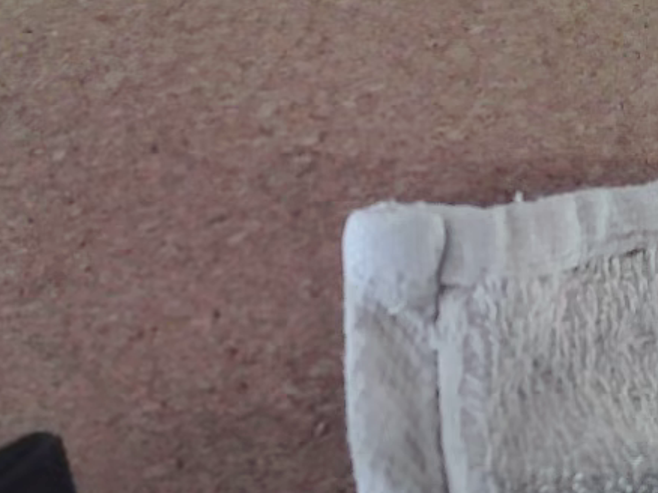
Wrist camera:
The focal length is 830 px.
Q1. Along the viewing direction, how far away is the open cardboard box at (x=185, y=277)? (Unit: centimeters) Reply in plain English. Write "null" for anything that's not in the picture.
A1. null

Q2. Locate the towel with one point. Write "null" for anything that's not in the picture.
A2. (x=576, y=408)

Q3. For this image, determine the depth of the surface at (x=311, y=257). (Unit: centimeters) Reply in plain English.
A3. Close to 11.6 cm.

